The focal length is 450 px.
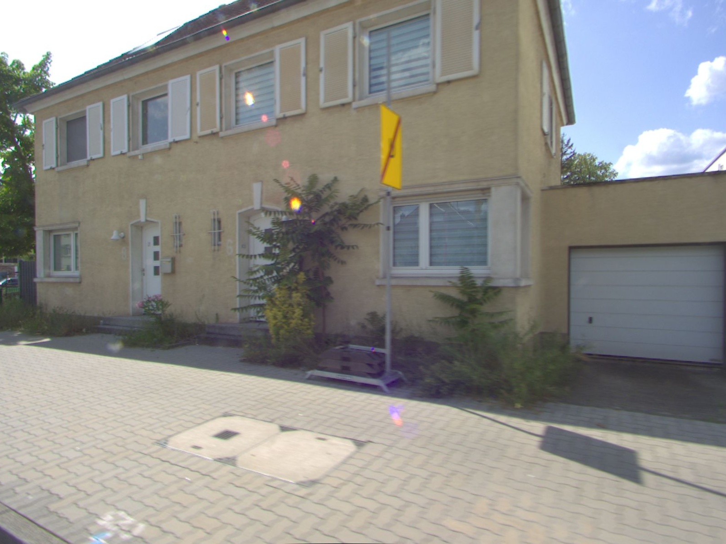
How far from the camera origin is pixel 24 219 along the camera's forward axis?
1554 centimetres

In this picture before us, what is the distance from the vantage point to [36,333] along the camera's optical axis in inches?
383

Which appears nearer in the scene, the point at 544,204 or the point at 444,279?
the point at 444,279

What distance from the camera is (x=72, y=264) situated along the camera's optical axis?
39.2 ft

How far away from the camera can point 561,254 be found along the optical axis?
9.10 m

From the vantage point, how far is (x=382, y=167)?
16.4ft

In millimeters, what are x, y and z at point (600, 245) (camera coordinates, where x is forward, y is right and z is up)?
(8824, 4550, 485)

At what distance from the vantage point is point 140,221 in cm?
1047

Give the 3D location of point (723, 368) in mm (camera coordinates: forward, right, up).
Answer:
(8043, 6229, -1613)

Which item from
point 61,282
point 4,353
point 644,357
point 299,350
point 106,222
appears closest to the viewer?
point 299,350

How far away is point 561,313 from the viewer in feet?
29.8

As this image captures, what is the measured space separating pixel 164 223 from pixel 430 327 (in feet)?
21.5

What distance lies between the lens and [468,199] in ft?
23.3

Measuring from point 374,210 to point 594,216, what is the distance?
174 inches

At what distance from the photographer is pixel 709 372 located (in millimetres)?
7992

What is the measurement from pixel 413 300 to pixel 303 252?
2.00m

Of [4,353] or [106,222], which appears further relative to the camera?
[106,222]

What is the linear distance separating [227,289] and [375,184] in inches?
151

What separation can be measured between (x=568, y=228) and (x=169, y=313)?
8.14 meters

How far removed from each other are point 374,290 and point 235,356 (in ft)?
8.25

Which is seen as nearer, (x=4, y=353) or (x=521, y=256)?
(x=521, y=256)

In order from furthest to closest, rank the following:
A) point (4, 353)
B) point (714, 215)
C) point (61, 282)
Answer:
1. point (61, 282)
2. point (714, 215)
3. point (4, 353)

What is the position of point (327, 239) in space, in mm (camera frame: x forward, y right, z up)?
(7316, -588, 522)
